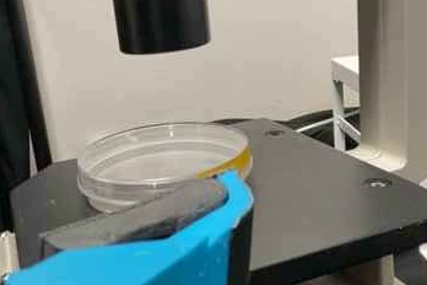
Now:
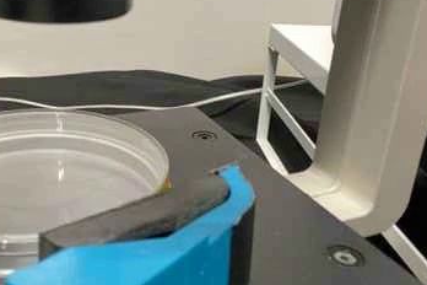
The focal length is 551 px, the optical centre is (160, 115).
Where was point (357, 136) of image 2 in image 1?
[385, 112]
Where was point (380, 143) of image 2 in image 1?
[402, 113]
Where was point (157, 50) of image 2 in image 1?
[235, 101]
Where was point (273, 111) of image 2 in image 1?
[344, 133]
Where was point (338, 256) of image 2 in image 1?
[372, 185]
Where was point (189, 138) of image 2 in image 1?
[264, 135]
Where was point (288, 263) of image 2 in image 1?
[337, 192]
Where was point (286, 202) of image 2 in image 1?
[336, 162]
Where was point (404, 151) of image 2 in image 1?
[421, 117]
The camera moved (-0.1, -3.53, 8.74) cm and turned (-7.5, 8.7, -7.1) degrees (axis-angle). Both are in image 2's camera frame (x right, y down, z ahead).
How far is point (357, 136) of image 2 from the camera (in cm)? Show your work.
Same point in image 1: (385, 112)
Lens distortion: small
Corrected for the turn = (385, 112) rotated by (7.5, -8.7, 7.1) degrees = (297, 63)
Shift in y = 63 - 136 = -73 px
Pixels from centre = 63 - 115 = -52 px
Depth = (focal length · move down - pixels from centre · move ahead) / shift = (551 · (-3.53) - (-52) · 8.74) / (-73) = (-1945.03 - (-454.48)) / (-73) = -1490.55 / (-73) = 20.4 cm
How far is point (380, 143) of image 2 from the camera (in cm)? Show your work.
Same point in image 1: (402, 113)
Lens distortion: small
Corrected for the turn = (402, 113) rotated by (7.5, -8.7, 7.1) degrees = (312, 66)
Shift in y = 66 - 143 = -77 px
Pixels from centre = 66 - 115 = -49 px
Depth = (focal length · move down - pixels from centre · move ahead) / shift = (551 · (-3.53) - (-49) · 8.74) / (-77) = (-1945.03 - (-428.26)) / (-77) = -1516.77 / (-77) = 19.7 cm
